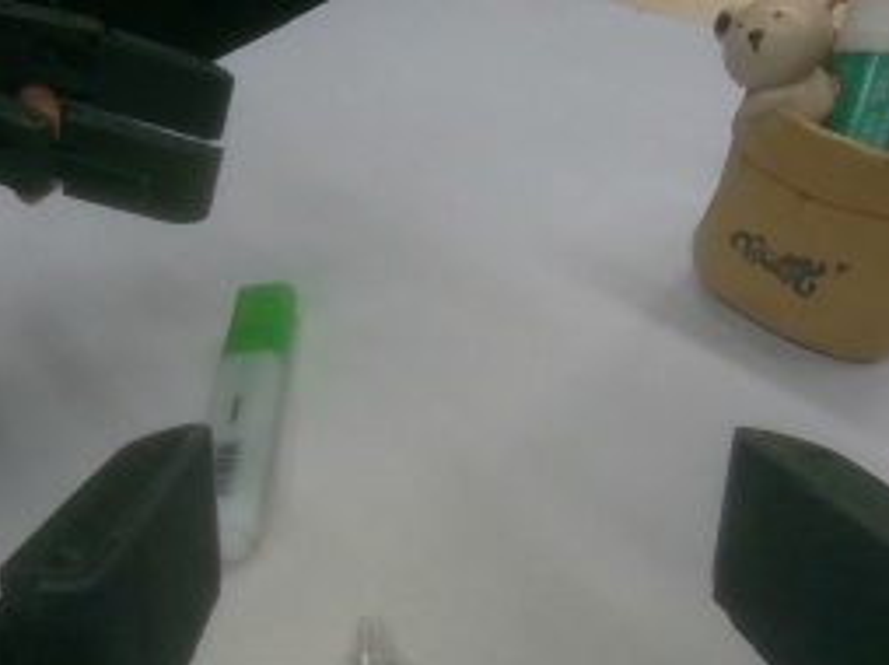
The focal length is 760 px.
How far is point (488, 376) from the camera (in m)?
0.275
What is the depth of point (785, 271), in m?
0.239
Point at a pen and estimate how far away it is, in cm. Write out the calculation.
Pixel: (260, 323)
Opposite edges: (213, 415), (278, 425)
Apparent span = sqrt((278 - 213)**2 + (425 - 415)**2) = 66 px
Physical span ~ 2.3 cm
Depth = focal length * physical span / apparent span = 760 * 2.3 / 66 = 26.5 cm
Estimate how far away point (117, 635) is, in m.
0.069
